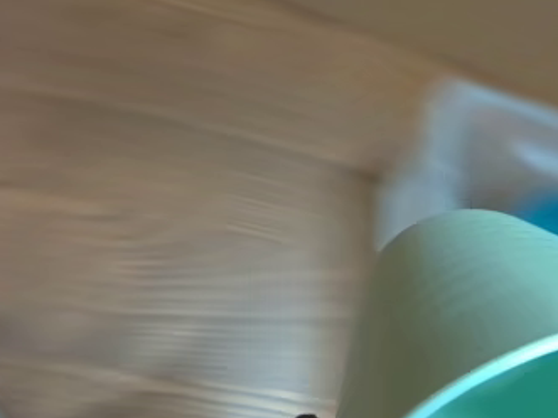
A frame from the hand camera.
Prompt: i need the depth for the surface at x=265, y=257
Response: 455 millimeters.

Prompt: Please identify which of the surface at x=49, y=272 and the surface at x=309, y=169 is nearest the camera.
Response: The surface at x=49, y=272.

Prompt: Work out how far the surface at x=144, y=135 is from the camera's viewpoint.
Response: 470 millimeters.

